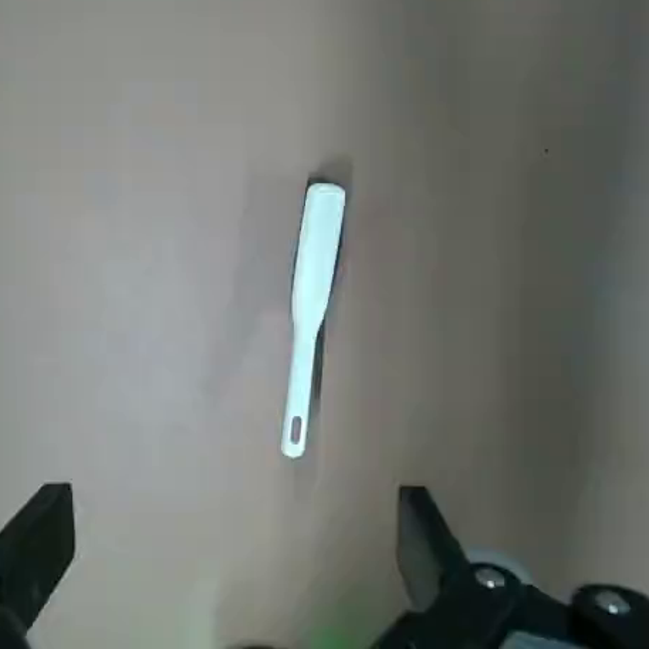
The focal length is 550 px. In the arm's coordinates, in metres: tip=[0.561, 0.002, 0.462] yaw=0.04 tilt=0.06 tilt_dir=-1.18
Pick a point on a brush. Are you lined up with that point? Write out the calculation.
Brush: pixel (324, 202)
Going straight down, the gripper lands at: (259, 287)
Error right in the image: about 0.065 m
Error up in the image: about 0.090 m
Image right, in the arm's axes = (cos(yaw), sin(yaw)) = (cos(0.04), sin(0.04)) = (0.999, 0.040)
Image up, in the arm's axes = (-sin(yaw), cos(yaw)) = (-0.040, 0.999)
Move = error right * image right + error up * image up = 0.065 * (0.999, 0.040) + 0.090 * (-0.040, 0.999) = (0.061, 0.093) m
New position = tip + move = (0.561, 0.002) + (0.061, 0.093) = (0.622, 0.095) m
Distance to move = sqrt(0.061^2 + 0.093^2) = 0.111 m
Lined up (within 0.02 m)? 0.111 >= 0.02, so no
